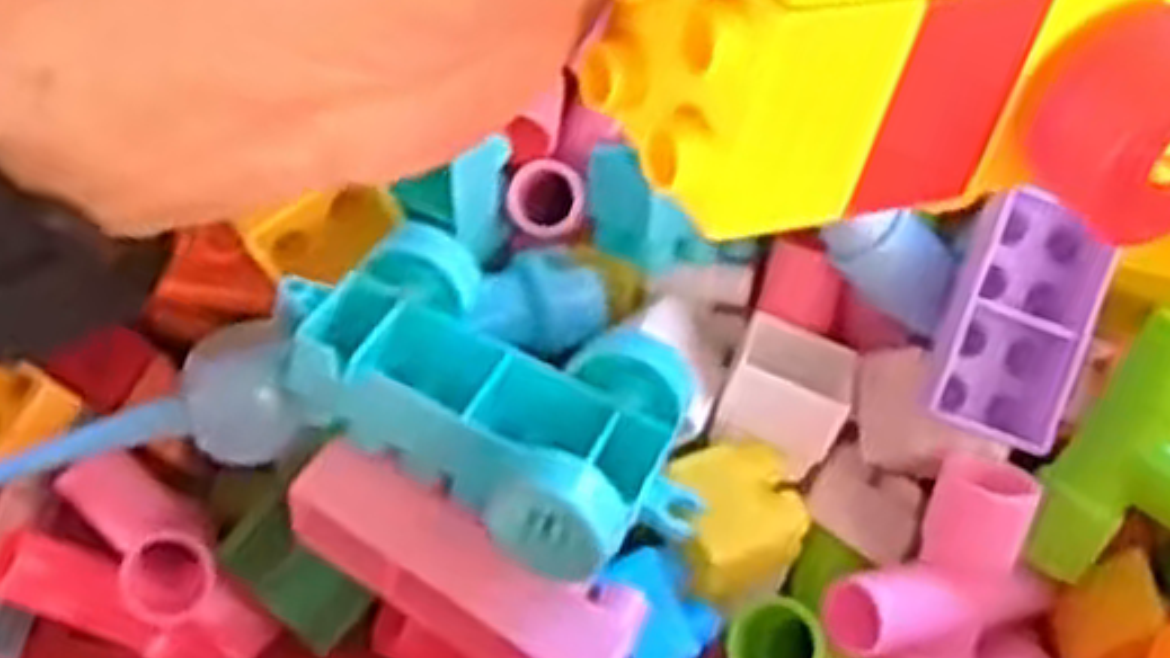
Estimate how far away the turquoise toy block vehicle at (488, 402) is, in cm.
31.0
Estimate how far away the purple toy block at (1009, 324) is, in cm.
32.4
